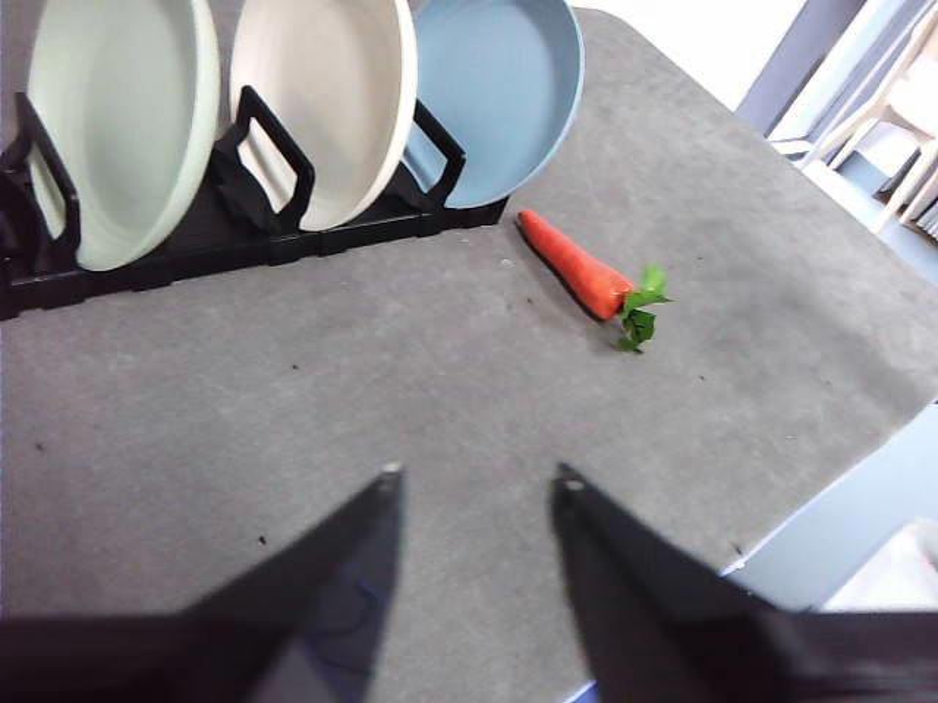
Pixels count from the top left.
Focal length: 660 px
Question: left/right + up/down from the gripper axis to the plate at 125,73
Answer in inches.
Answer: Left by 8.6 inches, up by 3.5 inches

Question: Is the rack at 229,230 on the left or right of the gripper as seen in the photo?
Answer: Left

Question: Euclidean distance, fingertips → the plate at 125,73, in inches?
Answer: About 16.0 inches

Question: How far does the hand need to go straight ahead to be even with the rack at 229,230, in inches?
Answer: About 14.6 inches

